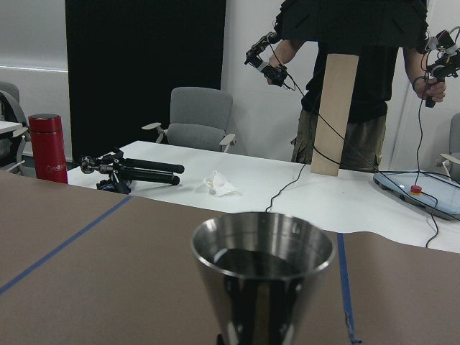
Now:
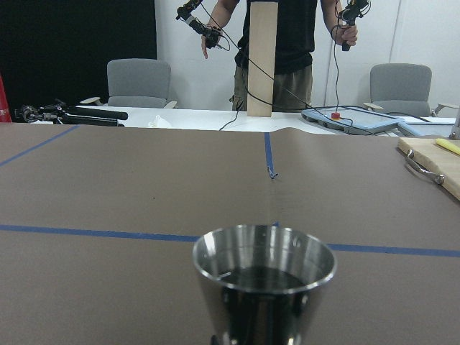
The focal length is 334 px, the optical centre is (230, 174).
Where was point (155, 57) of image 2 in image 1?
[219, 86]
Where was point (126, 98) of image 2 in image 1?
[185, 126]
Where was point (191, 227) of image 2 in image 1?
out of view
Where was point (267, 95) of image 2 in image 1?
[335, 153]
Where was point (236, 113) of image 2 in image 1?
[299, 168]
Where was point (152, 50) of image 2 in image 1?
[217, 80]
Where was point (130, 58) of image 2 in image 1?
[194, 86]
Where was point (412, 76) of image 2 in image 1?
out of view
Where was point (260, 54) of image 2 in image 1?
[332, 112]
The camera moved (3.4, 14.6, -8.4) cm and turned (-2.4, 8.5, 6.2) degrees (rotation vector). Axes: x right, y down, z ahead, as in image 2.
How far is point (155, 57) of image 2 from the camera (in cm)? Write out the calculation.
In image 1: (219, 86)
Lens distortion: small
With the camera's turn undone = (219, 86) rotated by (2.4, -8.5, -6.2) degrees = (158, 74)
Parallax in y = 74 − 57 = 17 px
Pixels from centre = 74 − 174 = -100 px
Depth = (focal length × move down − pixels from centre × move ahead) / parallax = (334 × 14.6 − (-100) × (-8.4)) / 17 = (4876.4 − 840) / 17 = 4036.4 / 17 = 237.4 cm
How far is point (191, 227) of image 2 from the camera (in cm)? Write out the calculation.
In image 1: out of view, so can't triangulate
Depth ≈ 34.9 cm
